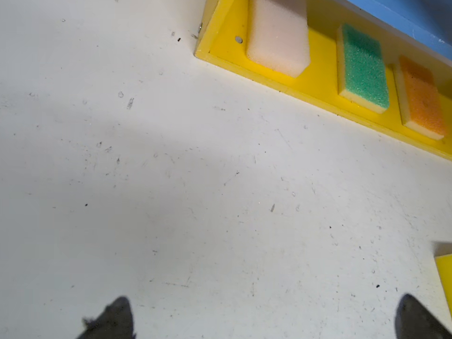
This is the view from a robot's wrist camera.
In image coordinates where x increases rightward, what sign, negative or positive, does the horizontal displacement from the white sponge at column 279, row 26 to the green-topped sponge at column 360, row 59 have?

positive

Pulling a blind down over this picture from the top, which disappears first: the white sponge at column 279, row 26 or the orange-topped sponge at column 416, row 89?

the white sponge

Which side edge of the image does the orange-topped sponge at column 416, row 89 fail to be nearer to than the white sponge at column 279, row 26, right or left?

left

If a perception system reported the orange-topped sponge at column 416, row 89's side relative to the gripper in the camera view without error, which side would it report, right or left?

right

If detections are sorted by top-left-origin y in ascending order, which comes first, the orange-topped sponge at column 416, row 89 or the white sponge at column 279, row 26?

the white sponge

